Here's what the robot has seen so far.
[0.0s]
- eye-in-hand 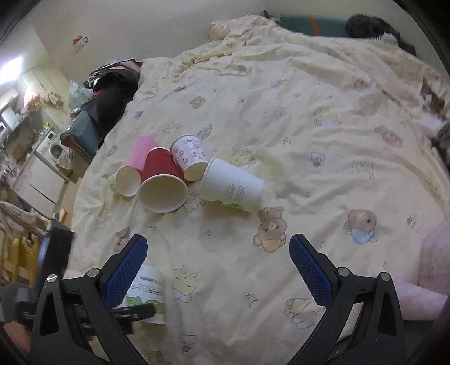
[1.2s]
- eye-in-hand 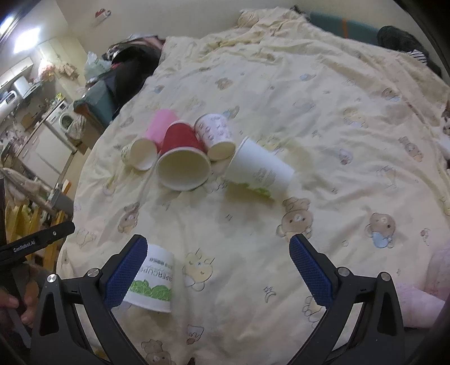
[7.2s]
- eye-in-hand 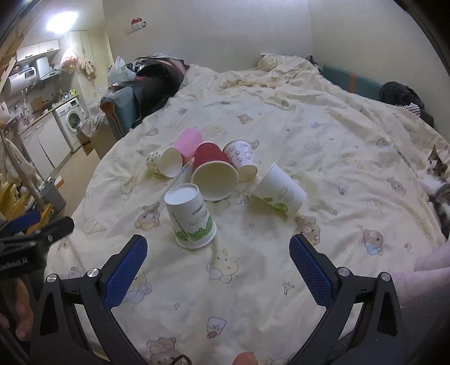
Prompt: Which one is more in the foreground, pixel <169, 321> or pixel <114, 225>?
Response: Pixel <169, 321> is nearer.

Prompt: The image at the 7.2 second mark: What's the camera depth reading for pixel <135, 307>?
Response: Somewhere near 0.180 meters.

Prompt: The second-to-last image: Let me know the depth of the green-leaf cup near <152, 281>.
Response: Approximately 0.170 meters.

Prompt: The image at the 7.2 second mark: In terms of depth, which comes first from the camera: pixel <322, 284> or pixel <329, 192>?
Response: That's pixel <322, 284>.

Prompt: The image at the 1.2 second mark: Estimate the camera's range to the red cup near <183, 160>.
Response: Looks like 0.257 meters.

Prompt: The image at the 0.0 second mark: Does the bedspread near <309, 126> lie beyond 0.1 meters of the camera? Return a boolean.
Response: true

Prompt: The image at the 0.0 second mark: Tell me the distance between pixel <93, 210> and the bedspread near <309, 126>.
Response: Roughly 0.551 meters in a straight line.

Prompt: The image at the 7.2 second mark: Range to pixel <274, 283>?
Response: Roughly 0.201 meters from the viewpoint.

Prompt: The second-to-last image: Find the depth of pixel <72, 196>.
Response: Looks like 1.402 meters.

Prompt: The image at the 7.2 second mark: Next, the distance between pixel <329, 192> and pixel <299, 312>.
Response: Roughly 0.241 meters in a straight line.

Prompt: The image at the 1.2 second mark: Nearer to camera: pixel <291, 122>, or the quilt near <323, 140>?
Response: The quilt near <323, 140> is closest.

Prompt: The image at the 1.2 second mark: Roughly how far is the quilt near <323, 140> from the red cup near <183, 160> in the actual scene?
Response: Around 0.243 meters.

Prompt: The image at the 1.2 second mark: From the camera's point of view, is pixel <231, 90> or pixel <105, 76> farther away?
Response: I'd go with pixel <105, 76>.

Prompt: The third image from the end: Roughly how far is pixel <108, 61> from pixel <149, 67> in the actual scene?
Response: ~0.638 meters

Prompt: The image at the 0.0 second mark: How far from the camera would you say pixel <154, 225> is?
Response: Somewhere near 0.311 meters.

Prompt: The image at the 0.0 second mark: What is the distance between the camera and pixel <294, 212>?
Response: 0.230 meters.

